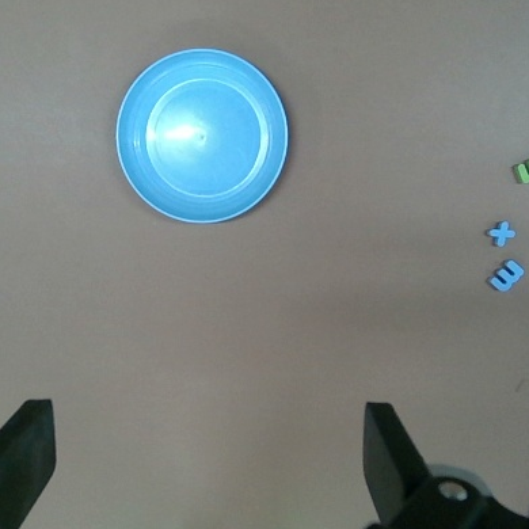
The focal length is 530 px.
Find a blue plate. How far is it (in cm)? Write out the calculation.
Location: (202, 132)
Opposite edges: (202, 49), (202, 221)
Apparent span = 221 - 49 = 172 px
Real span: about 19.7 cm
Distance from the camera = focal length * real span / apparent span = 530 * 19.7 / 172 = 60.7 cm
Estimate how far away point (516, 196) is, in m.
0.63
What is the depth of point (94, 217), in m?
0.65
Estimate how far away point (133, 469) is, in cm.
68.8
